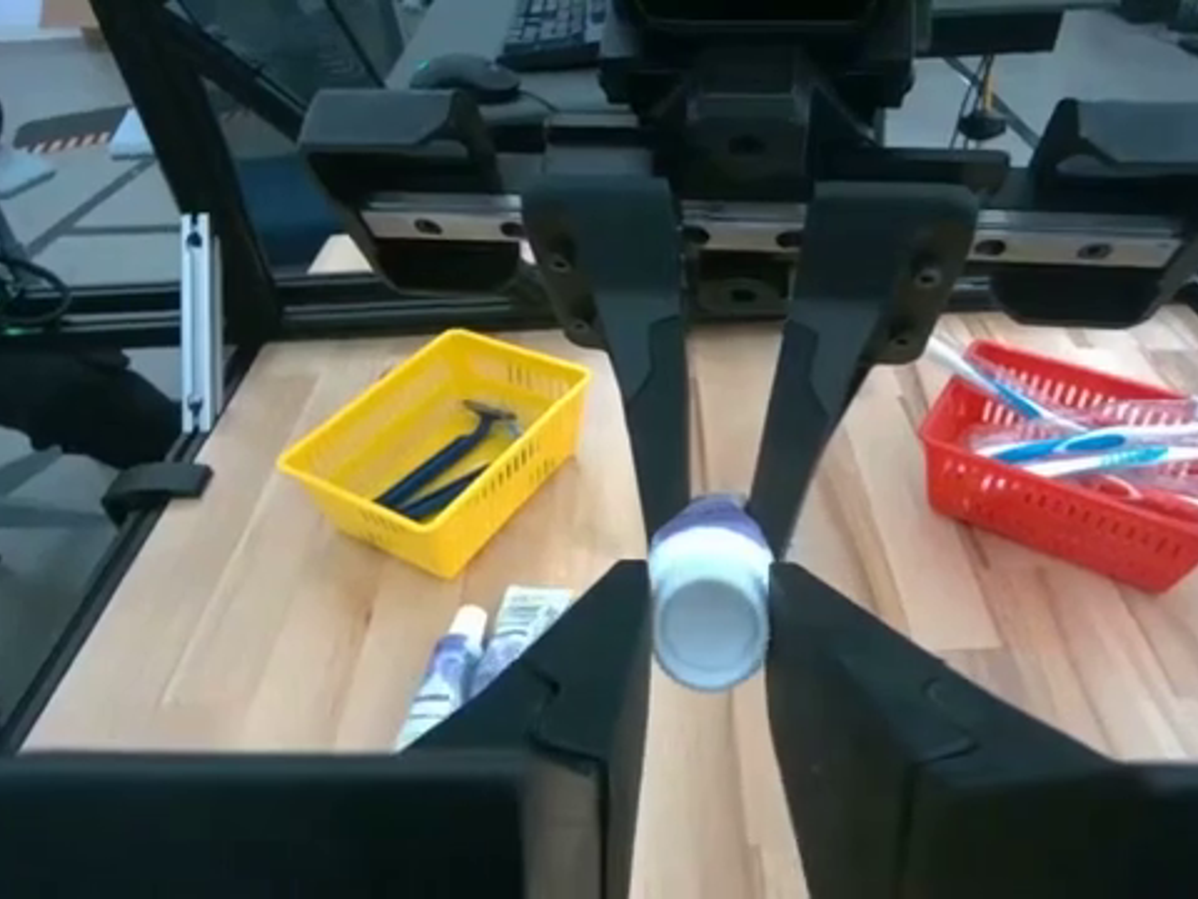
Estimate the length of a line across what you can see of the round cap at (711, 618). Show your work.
Real size ≈ 1.4 cm
Endpoints: (711, 570), (711, 690)
Apparent size = 690 - 570 = 120 px
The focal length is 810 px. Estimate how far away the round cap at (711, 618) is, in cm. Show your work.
Depth = focal length × real size / apparent size = 810 × 1.4 / 120 = 9.4 cm
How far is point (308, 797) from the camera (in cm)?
3.5
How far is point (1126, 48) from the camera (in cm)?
392.9
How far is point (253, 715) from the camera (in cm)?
38.1
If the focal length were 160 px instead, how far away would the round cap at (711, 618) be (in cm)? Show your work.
Depth = focal length × real size / apparent size = 160 × 1.4 / 120 = 1.9 cm
